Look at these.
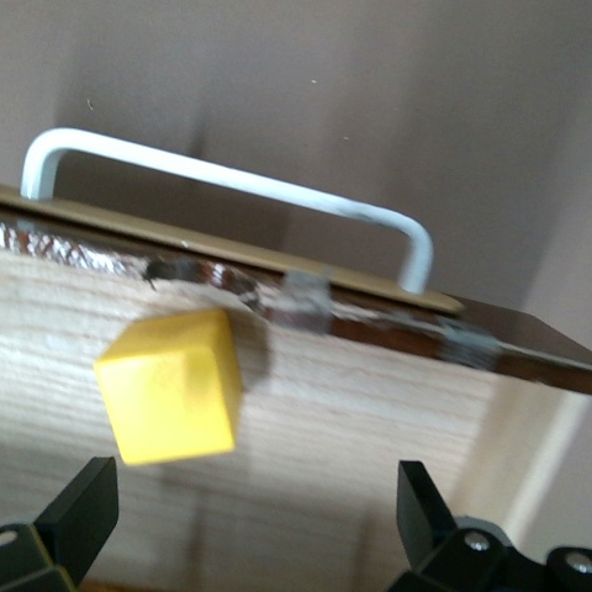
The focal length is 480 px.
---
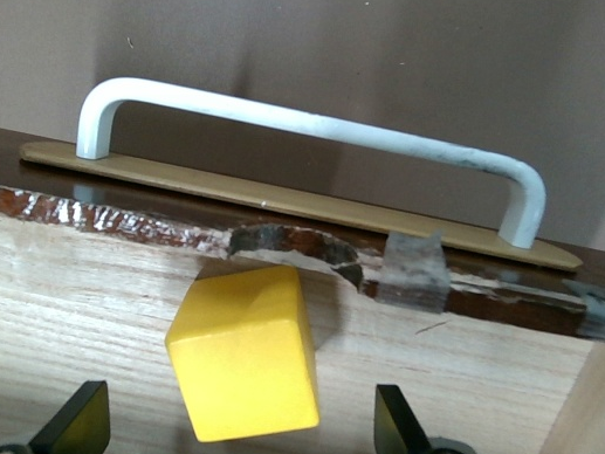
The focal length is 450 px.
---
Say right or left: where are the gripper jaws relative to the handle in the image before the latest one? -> right
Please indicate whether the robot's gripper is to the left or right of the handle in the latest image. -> left
